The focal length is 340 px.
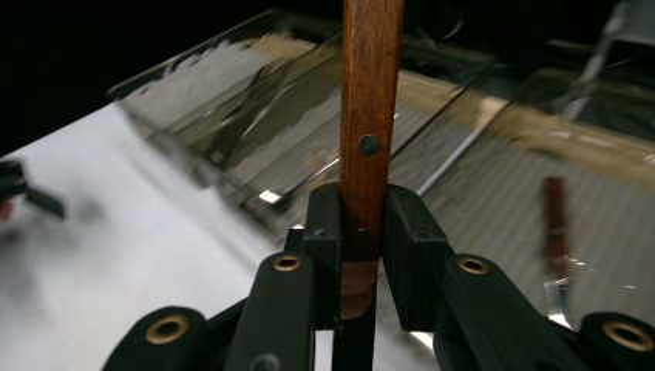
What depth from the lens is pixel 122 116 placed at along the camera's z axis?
492 millimetres

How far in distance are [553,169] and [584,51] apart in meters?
1.505

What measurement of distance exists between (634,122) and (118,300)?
46.5 cm

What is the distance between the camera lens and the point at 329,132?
399 millimetres

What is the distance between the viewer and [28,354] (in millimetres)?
265

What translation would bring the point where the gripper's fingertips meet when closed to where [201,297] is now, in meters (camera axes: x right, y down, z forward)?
(-0.112, 0.083, 0.164)

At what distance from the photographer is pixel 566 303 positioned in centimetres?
23.2

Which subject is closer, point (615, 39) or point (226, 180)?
point (226, 180)

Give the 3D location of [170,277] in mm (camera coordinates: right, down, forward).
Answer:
(-137, 80, 294)

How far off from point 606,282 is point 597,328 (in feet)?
0.812

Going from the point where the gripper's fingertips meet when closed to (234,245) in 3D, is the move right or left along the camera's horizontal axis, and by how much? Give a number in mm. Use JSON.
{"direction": "left", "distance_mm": 94}

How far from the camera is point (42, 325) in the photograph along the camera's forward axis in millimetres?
280

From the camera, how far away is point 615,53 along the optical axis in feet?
4.508

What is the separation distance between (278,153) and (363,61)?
30.5 centimetres

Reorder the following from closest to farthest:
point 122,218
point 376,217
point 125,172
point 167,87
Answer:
point 376,217
point 122,218
point 125,172
point 167,87

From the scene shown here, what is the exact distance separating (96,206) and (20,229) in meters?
0.080

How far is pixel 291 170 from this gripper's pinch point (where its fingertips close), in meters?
0.256

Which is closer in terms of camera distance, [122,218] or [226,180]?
[226,180]

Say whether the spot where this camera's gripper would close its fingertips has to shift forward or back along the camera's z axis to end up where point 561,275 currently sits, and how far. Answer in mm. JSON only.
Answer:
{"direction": "forward", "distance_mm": 131}

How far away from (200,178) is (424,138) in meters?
0.229

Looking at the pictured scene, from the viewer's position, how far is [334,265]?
0.228ft

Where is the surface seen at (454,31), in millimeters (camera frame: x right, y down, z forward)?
(603, -728, 1564)

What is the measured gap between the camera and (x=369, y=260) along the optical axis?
0.092 m

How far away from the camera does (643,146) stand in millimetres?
281

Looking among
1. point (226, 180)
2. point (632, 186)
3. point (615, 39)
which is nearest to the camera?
point (226, 180)

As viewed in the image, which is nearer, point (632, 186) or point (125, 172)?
point (632, 186)

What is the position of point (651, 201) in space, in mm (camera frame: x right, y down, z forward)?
(271, 12, 278)
